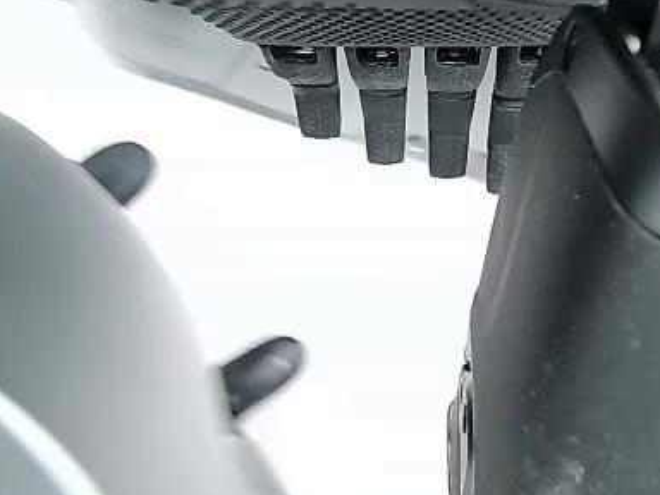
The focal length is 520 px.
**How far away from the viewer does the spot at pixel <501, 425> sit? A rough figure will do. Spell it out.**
Seventy-three millimetres.

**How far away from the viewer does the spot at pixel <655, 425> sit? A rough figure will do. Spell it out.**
Fifty-eight millimetres.

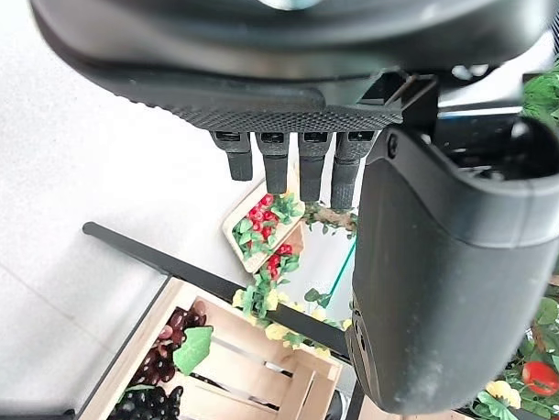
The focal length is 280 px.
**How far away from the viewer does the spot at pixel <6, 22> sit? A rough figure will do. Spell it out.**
Four hundred fifty-two millimetres.

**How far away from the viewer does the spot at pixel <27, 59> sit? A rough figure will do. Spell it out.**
Four hundred eighty-six millimetres.

